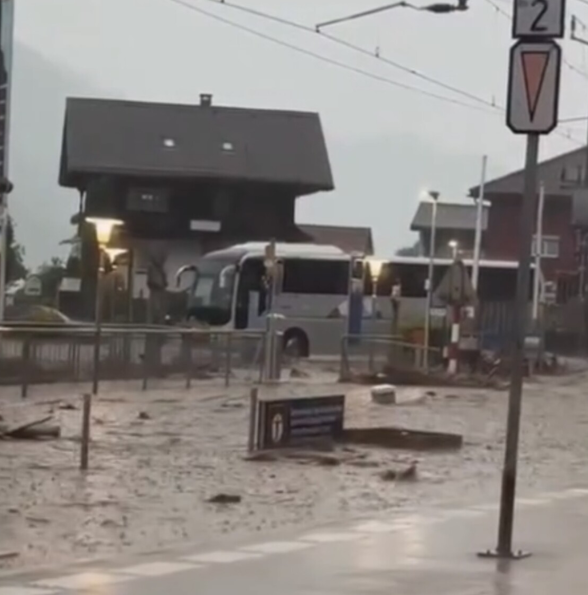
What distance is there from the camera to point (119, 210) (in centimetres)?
7436

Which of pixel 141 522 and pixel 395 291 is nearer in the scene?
pixel 141 522

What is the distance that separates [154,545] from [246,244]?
158ft

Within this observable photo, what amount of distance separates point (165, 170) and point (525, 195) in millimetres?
63732

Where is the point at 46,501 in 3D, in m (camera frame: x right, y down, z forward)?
(-2.12, 1.74, 15.28)

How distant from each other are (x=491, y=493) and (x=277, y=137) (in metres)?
60.6

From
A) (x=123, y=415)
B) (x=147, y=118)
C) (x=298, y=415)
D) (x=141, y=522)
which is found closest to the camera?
(x=141, y=522)

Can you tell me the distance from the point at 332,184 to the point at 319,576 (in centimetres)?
6563

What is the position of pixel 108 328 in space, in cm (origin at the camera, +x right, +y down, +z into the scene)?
(-337, 56, 3241)

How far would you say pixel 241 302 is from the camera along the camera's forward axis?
53.3m

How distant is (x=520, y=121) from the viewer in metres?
11.2

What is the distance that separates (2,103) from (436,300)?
73.6 ft

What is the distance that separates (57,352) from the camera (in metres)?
29.2

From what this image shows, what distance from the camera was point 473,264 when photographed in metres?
54.2

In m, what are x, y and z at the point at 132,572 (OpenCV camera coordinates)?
(-0.99, 1.68, 10.98)

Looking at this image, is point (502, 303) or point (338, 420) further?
point (502, 303)

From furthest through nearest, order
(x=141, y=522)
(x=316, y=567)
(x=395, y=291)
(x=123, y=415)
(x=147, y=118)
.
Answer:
1. (x=147, y=118)
2. (x=395, y=291)
3. (x=123, y=415)
4. (x=141, y=522)
5. (x=316, y=567)

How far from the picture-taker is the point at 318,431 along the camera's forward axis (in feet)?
67.3

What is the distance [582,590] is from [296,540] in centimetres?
280

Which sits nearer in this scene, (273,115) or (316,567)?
(316,567)

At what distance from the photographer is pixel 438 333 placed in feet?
161

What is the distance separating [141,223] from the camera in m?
75.1

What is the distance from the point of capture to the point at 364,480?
17.5 metres
